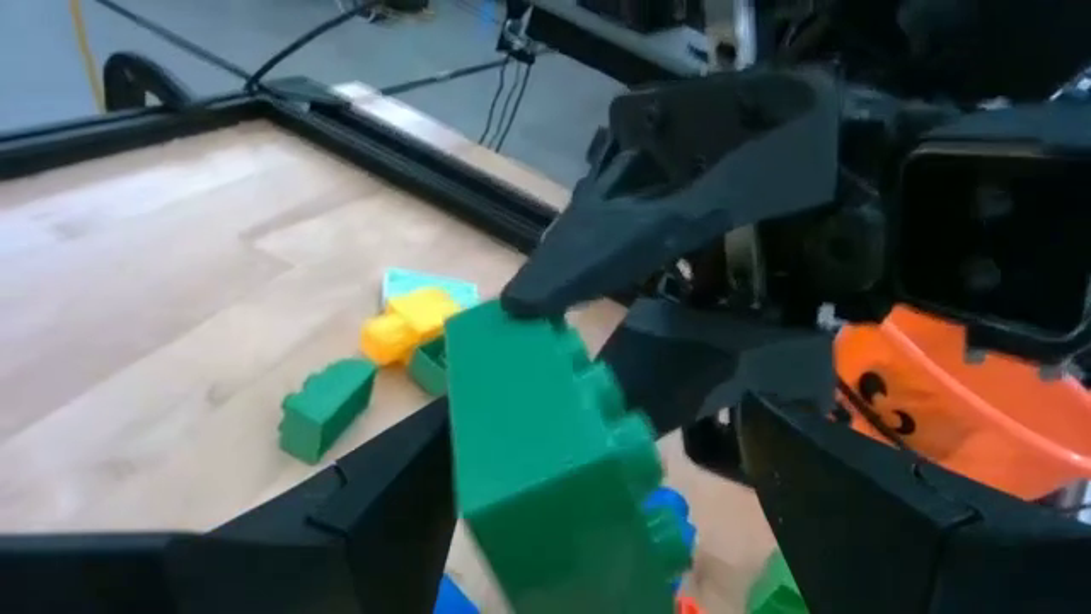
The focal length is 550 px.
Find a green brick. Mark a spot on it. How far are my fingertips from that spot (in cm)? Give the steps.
Where the fingertips would meet: at (601, 409), depth: about 11.0 cm
Green brick: at (558, 469), depth: about 7.3 cm
Forward = object depth - fingertip depth = 7.3 - 11.0 = -3.7 cm
Right of the fingertips: about -0.9 cm
Down from the fingertips: about 0.2 cm
Straight-line distance = sqrt(forward^2 + right^2 + down^2) = sqrt((-3.7)^2 + (-0.9)^2 + 0.2^2) = 3.8 cm
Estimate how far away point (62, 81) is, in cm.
194.7
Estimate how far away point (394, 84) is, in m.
2.929
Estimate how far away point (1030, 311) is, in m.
0.127
